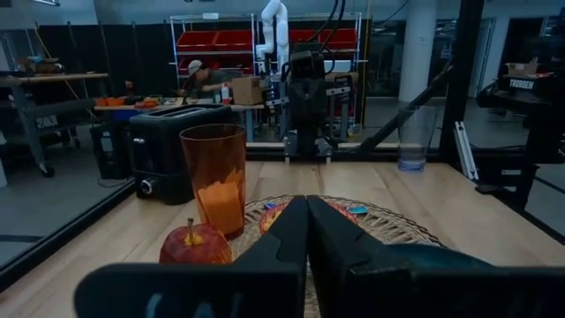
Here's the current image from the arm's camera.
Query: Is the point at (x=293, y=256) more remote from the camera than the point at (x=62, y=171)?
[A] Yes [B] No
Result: B
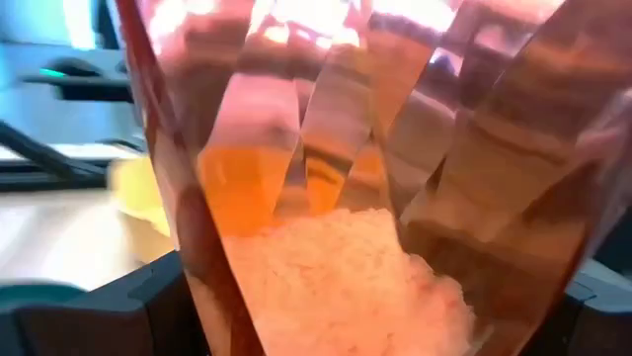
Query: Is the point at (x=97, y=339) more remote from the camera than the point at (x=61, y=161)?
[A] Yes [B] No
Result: B
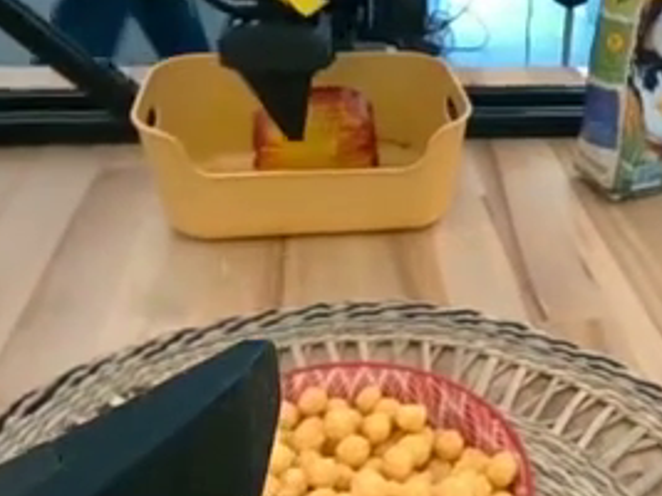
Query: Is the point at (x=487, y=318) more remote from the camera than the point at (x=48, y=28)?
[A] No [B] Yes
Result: A
